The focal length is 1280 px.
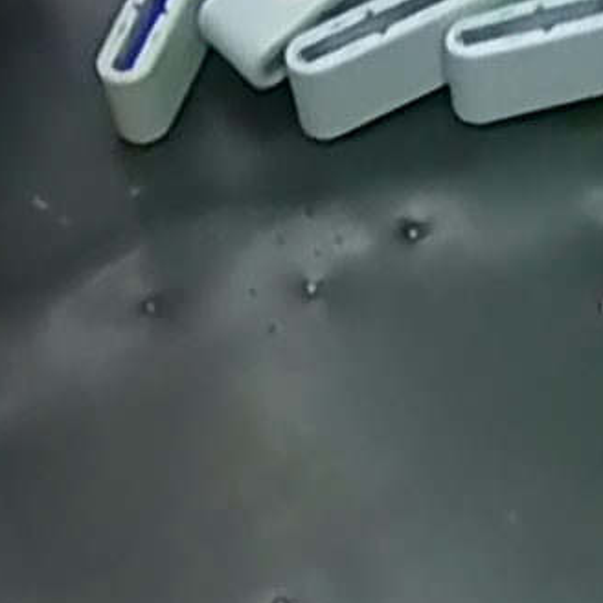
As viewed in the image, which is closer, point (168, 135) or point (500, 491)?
point (500, 491)

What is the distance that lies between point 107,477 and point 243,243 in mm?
110

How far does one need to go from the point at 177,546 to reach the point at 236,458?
3.8 centimetres

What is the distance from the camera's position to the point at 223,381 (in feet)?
1.498

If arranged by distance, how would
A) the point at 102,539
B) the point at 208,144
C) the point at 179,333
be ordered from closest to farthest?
the point at 102,539 < the point at 179,333 < the point at 208,144

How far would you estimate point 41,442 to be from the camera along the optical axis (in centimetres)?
43.9

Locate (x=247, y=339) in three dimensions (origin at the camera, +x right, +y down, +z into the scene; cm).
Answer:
(-2.0, 1.4, 46.4)

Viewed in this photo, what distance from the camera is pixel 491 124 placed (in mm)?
511

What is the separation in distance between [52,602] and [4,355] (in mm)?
96

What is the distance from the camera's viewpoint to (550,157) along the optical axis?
1.654ft

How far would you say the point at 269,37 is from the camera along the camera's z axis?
50.9 centimetres

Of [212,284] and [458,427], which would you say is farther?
[212,284]

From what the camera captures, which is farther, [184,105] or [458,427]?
[184,105]

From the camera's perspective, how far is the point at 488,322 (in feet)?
1.512

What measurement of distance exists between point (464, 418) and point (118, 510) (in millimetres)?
122

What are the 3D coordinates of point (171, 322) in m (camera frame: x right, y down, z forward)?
(-0.048, 0.008, 0.477)

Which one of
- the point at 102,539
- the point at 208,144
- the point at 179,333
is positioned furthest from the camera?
the point at 208,144

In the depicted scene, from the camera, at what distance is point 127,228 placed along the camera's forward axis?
1.651 feet

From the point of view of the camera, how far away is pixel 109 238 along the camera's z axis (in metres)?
0.499

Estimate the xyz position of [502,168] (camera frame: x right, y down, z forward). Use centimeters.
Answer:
(7.9, -5.2, 50.5)

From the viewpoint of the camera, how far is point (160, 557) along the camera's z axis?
419 mm

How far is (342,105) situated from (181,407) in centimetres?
14.3

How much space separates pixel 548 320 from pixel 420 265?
54 millimetres
